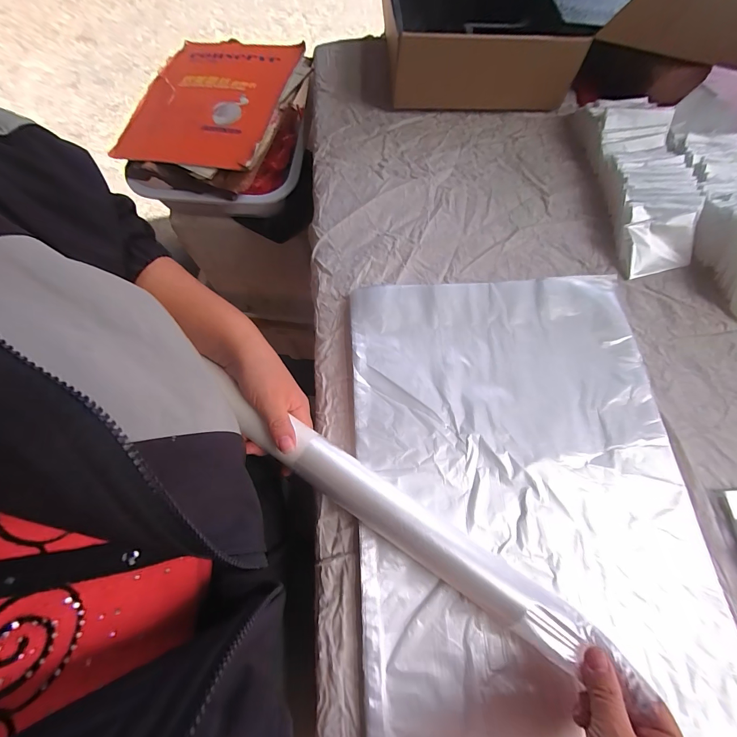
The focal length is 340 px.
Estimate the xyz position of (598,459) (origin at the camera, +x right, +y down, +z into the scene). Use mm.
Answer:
(225, 89, 333)

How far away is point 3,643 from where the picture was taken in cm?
14.0

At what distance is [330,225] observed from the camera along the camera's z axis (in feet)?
1.458

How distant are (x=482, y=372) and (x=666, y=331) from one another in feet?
0.762

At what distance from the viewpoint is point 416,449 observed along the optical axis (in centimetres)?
33.4

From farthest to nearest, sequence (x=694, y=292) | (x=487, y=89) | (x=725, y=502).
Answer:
(x=487, y=89), (x=694, y=292), (x=725, y=502)

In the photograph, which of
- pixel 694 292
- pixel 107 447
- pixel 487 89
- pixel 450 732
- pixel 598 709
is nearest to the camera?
pixel 107 447

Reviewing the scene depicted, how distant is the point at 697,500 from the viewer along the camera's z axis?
33.0cm

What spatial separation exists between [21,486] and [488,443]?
1.074 feet

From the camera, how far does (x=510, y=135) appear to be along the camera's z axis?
0.507m

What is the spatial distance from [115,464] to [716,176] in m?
0.668

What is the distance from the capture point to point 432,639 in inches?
11.11

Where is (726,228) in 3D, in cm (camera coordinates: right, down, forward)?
(42.4, -16.6, 40.4)

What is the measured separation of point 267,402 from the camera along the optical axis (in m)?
0.291

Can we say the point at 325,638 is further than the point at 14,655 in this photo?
Yes

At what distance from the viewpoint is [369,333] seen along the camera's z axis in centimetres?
37.6

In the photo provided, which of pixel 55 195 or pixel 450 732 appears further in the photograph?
pixel 450 732

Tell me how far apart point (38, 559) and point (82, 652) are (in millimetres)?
48

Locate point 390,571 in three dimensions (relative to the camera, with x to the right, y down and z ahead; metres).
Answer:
(0.020, 0.177, 0.298)

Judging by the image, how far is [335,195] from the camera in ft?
1.531

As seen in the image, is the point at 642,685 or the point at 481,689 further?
the point at 481,689

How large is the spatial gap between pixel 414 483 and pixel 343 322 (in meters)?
0.190

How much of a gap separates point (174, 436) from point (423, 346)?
25.9cm
